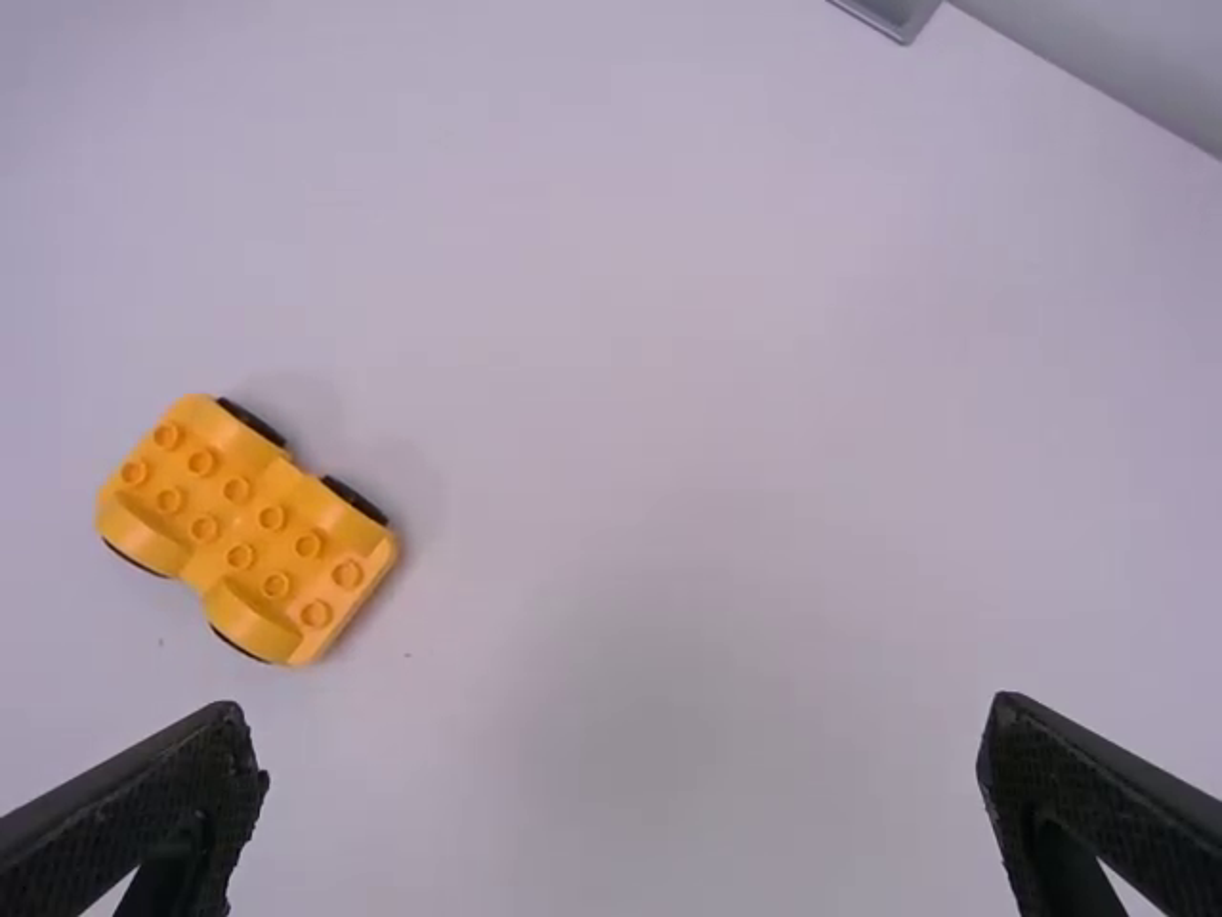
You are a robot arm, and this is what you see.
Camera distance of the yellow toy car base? The depth is 24.8 cm.
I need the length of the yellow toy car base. I'd guess 9.6 cm.
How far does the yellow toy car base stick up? I'd say 3.0 cm.
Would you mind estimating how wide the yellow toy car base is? I'd say 5.1 cm.
